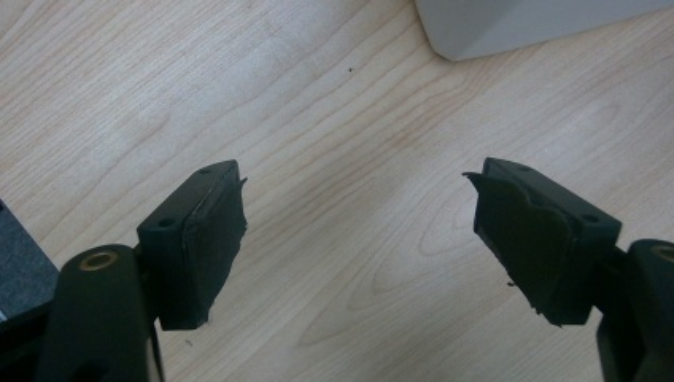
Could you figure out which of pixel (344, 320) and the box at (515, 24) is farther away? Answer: pixel (344, 320)
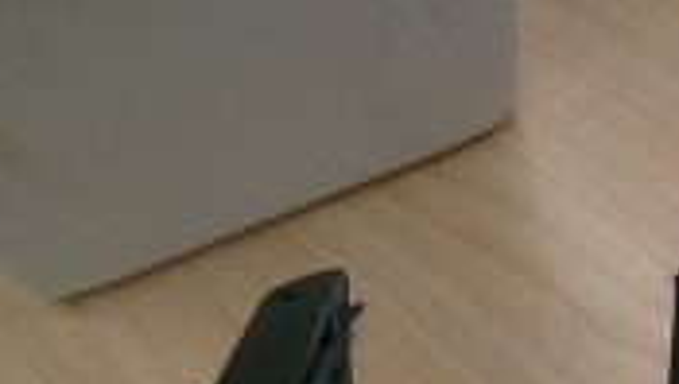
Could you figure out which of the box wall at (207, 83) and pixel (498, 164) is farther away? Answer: pixel (498, 164)
